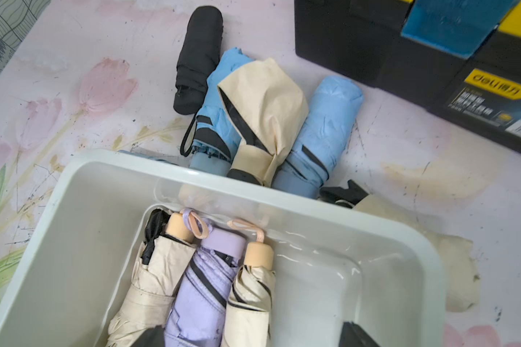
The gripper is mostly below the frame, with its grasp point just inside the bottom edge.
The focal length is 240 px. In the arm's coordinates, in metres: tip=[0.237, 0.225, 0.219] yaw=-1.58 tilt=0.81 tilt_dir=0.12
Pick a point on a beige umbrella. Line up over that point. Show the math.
Beige umbrella: at (245, 326)
Spot straight below the gripper: (272, 311)
Error right in the image ≈ -0.025 m
Error up in the image ≈ -0.011 m
Image right, in the arm's axes = (cos(yaw), sin(yaw)) = (cos(-1.58), sin(-1.58)) = (-0.009, -1.000)
Image up, in the arm's axes = (-sin(yaw), cos(yaw)) = (1.000, -0.009)
Move = error right × image right + error up × image up = -0.025 × (-0.009, -1.000) + (-0.011) × (1.000, -0.009) = (-0.011, 0.025) m
Goal = tip + move = (0.237, 0.225) + (-0.011, 0.025) = (0.226, 0.250) m
Length of the move = √((-0.011)² + 0.025²) = 0.027 m
Already lined up (within 0.02 m)? 0.027 ≥ 0.02, so no
